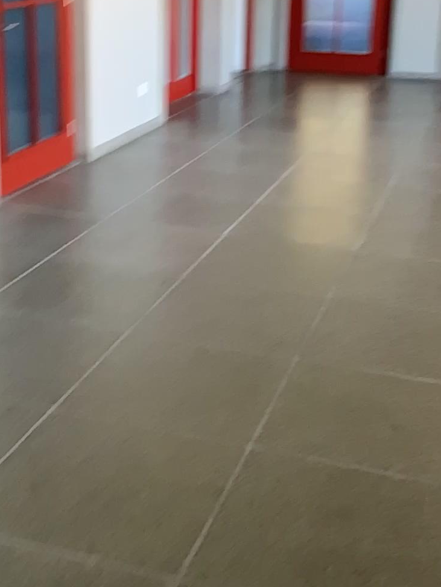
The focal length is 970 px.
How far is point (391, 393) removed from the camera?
3.44 metres

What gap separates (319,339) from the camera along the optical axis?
3.86 m

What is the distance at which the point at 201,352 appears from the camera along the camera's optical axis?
3.72 m

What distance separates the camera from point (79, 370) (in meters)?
3.54

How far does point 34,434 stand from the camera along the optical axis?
3112 mm

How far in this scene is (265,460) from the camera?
302 cm

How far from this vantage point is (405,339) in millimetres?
3869

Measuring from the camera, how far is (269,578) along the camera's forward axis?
2514mm

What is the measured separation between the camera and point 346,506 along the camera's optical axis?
9.20ft

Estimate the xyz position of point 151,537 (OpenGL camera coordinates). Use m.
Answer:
(-0.18, -0.64, -2.65)
